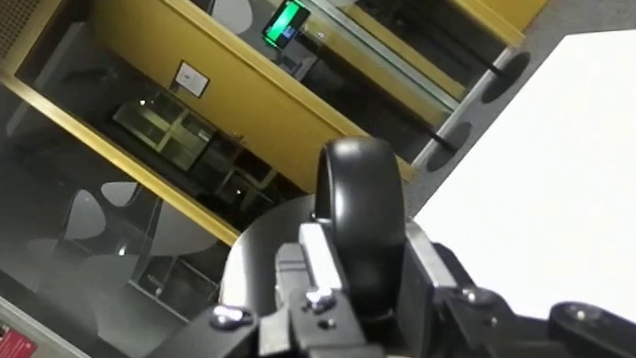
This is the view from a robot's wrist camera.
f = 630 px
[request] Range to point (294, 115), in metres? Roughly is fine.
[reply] about 3.9 metres
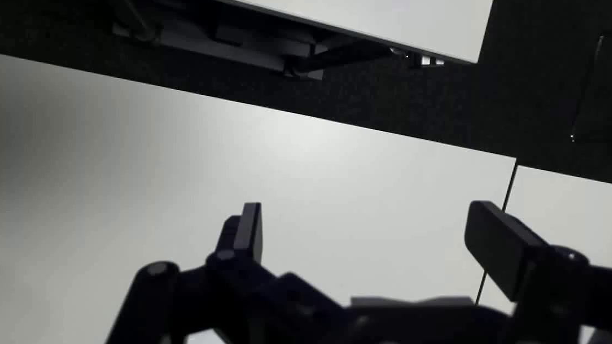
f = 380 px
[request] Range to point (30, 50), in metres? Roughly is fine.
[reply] about 1.1 metres
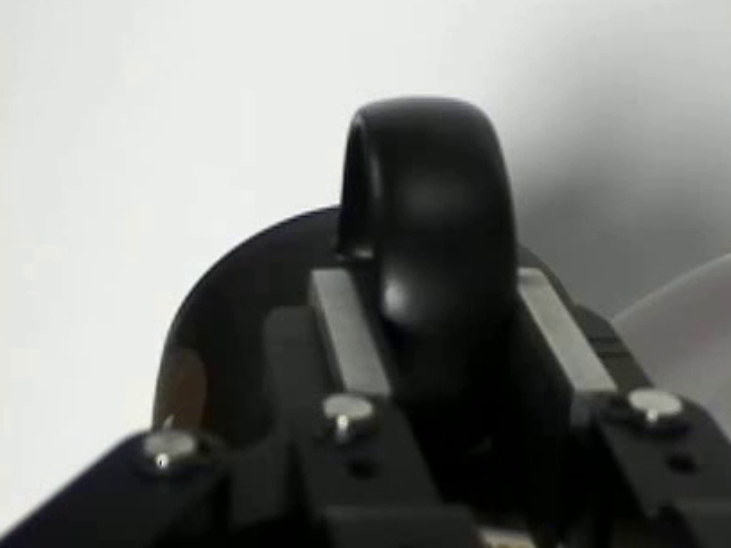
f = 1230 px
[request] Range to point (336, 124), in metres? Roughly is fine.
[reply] about 0.4 metres
